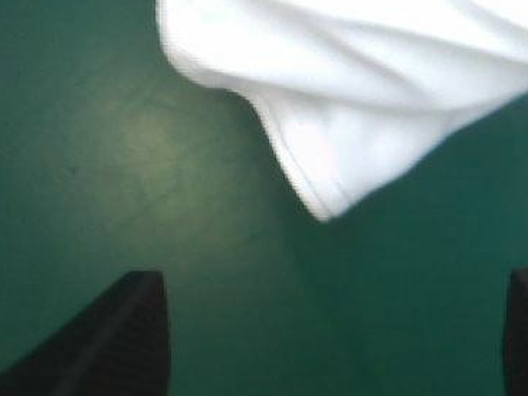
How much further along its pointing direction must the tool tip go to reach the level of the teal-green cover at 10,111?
7.9 centimetres

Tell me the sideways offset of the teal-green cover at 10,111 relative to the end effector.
8.6 centimetres to the left

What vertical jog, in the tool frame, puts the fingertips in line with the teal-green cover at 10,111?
1.0 centimetres up

